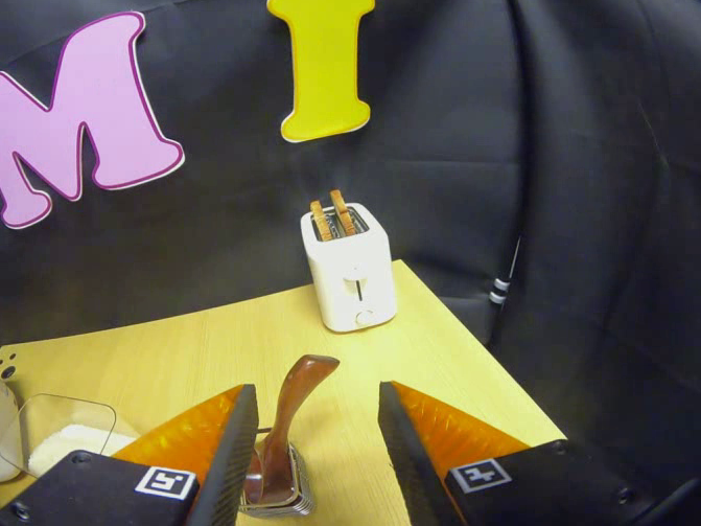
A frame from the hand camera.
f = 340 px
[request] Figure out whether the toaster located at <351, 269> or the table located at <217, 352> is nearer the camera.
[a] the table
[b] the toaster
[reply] b
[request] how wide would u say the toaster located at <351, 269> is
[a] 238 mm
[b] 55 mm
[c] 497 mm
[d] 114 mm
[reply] d
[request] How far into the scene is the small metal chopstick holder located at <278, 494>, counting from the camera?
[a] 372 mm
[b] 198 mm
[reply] b
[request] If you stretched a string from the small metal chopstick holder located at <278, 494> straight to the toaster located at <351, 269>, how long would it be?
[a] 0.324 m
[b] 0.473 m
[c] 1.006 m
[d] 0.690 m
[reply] a
